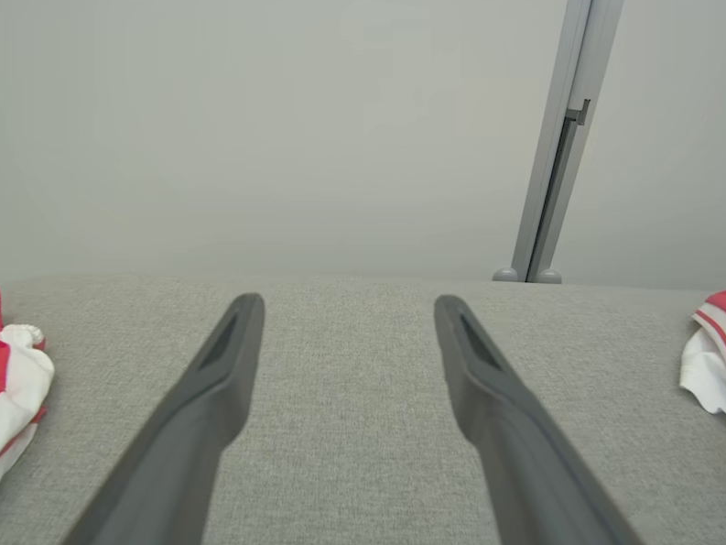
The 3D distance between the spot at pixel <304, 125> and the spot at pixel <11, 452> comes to 52 cm.
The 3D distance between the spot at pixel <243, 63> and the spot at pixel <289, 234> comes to 25 cm.
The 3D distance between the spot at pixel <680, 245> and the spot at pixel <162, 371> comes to 77 cm.
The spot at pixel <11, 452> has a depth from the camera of 22 cm.
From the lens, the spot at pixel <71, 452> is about 23 cm away.
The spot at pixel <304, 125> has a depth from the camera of 64 cm.
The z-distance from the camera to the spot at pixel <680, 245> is 71 cm.
